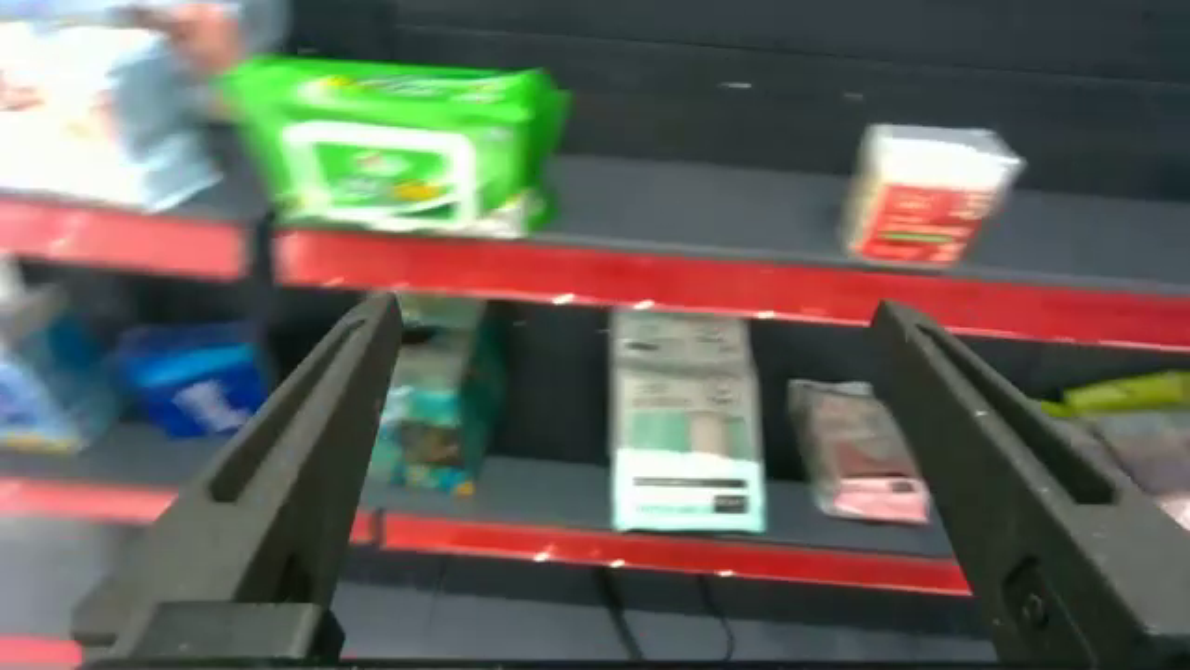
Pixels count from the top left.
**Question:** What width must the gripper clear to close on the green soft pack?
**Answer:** Approximately 4.4 in

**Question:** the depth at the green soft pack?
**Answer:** Approximately 15.1 in

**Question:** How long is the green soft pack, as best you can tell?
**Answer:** Approximately 7.7 in

